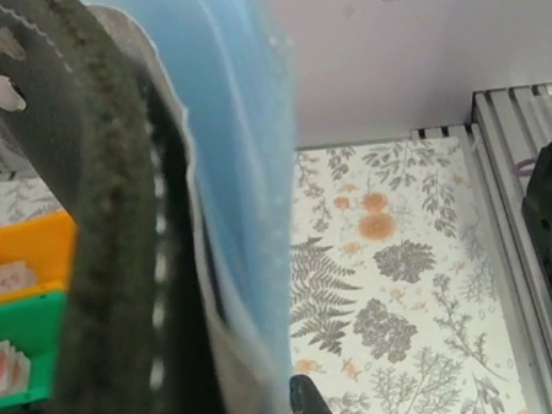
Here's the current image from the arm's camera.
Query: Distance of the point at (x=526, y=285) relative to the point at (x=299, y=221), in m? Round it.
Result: About 0.25 meters.
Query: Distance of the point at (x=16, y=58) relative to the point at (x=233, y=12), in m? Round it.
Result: About 0.03 meters.
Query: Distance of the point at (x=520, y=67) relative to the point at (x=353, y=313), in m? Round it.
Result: About 0.42 meters.
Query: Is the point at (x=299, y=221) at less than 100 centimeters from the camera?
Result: yes
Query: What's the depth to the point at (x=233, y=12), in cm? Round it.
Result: The point at (x=233, y=12) sits about 7 centimeters away.
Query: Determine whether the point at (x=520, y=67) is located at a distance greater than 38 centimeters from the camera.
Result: yes
